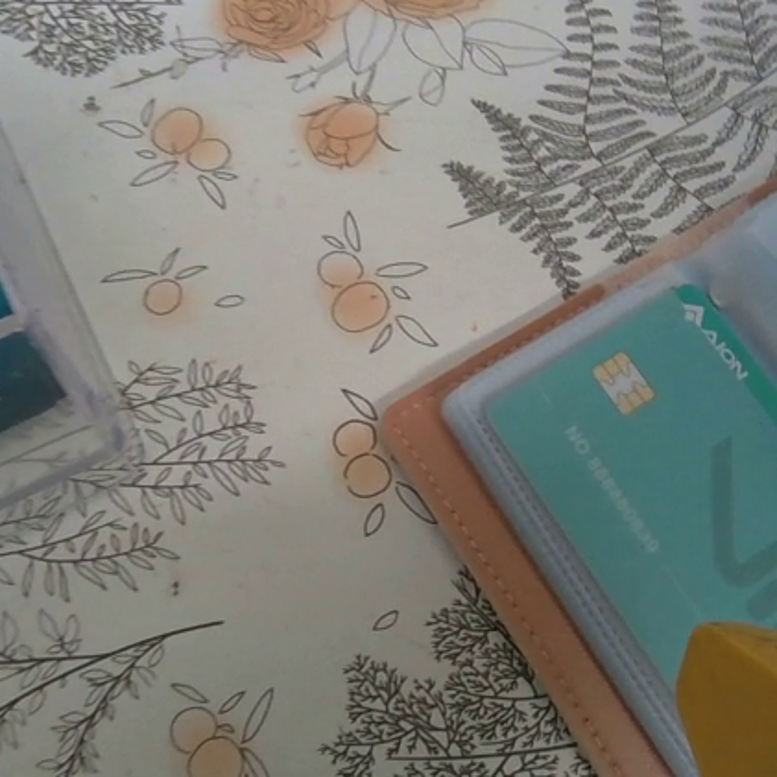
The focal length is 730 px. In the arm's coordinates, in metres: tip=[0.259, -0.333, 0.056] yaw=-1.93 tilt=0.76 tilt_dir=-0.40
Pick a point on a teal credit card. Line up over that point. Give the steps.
Teal credit card: at (691, 486)
Spot straight below the gripper: (318, 652)
Offset right in the picture ≈ 0.072 m
Offset up in the picture ≈ 0.029 m
Picture right, in the arm's axes = (cos(yaw), sin(yaw)) = (cos(-1.93), sin(-1.93)) = (-0.352, -0.936)
Picture up, in the arm's axes = (-sin(yaw), cos(yaw)) = (0.936, -0.352)
Move = offset right * picture right + offset up * picture up = 0.072 * (-0.352, -0.936) + 0.029 * (0.936, -0.352) = (0.002, -0.078) m
Target = tip + move = (0.259, -0.333) + (0.002, -0.078) = (0.261, -0.411) m
Length of the move = sqrt(0.002^2 + (-0.078)^2) = 0.078 m
Already lined up (within 0.02 m)? 0.078 >= 0.02, so no
